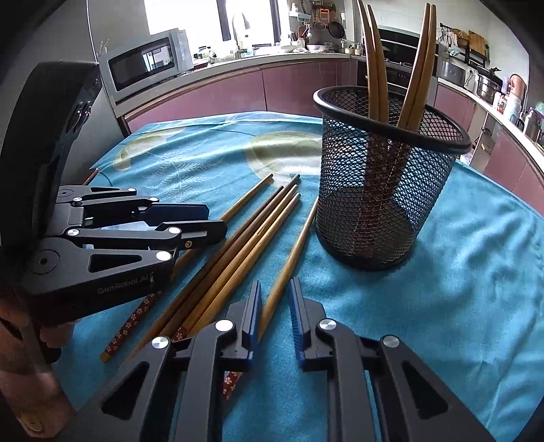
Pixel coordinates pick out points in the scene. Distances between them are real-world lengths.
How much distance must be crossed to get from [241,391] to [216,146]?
0.279 meters

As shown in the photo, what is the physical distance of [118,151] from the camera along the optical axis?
1.111ft

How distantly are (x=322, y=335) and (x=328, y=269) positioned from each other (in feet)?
0.215

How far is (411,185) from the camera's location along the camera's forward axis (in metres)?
0.079

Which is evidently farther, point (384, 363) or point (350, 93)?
point (350, 93)

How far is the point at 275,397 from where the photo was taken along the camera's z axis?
8.8 cm

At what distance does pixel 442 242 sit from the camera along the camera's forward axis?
0.135 meters

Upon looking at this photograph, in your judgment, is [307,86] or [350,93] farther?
[307,86]

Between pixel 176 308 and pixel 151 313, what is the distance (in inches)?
0.96

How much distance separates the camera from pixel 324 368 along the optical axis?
0.217 feet

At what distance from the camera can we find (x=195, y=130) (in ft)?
1.025

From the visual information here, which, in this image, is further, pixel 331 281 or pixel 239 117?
pixel 239 117

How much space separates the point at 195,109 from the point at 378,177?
2.832ft

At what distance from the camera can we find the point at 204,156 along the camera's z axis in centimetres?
24.0

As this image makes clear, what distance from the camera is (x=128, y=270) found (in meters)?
0.067

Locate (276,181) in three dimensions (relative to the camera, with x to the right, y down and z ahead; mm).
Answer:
(3, -53, 200)

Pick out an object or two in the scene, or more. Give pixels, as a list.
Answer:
- black mesh holder (384, 190)
- microwave (143, 65)

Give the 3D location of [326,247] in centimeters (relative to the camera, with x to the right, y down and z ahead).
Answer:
(3.8, 0.9, 14.6)
